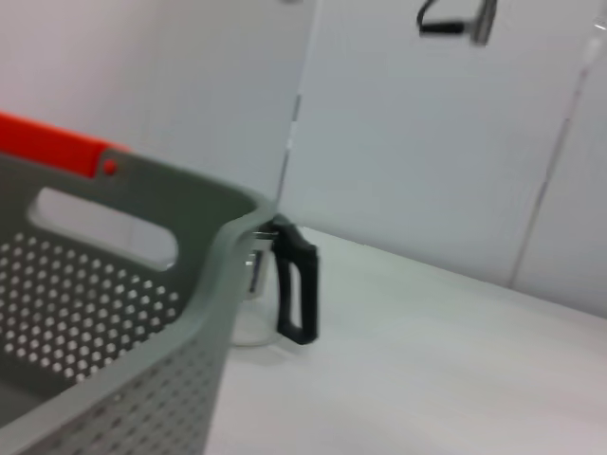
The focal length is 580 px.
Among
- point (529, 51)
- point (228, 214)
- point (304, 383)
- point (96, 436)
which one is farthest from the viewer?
point (529, 51)

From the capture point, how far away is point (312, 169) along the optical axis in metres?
0.92

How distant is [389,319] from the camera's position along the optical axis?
650mm

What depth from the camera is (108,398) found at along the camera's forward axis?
0.20m

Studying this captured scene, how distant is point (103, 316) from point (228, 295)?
13.6 centimetres

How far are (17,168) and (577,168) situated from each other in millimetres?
705

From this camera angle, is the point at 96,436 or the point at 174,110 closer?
the point at 96,436

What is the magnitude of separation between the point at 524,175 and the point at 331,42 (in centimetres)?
34.0

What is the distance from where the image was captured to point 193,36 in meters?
0.62

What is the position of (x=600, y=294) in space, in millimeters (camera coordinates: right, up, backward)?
(427, -89, -820)

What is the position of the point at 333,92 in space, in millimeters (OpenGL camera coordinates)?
(55, 212, -881)

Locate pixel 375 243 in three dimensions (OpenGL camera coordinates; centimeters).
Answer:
(12.3, -1.9, -91.1)

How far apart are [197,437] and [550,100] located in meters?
0.69

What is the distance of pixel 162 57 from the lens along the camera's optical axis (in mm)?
580

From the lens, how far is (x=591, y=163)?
2.588 ft

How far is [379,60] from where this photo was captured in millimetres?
849

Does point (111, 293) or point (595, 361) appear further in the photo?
point (595, 361)

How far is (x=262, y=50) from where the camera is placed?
758 millimetres

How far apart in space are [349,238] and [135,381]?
72.7 cm

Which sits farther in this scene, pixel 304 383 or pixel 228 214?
pixel 304 383

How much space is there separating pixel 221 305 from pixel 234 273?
16 mm

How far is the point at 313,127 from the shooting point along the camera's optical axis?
35.58 inches

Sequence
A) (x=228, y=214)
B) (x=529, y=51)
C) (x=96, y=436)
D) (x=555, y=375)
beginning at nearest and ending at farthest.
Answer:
(x=96, y=436)
(x=228, y=214)
(x=555, y=375)
(x=529, y=51)
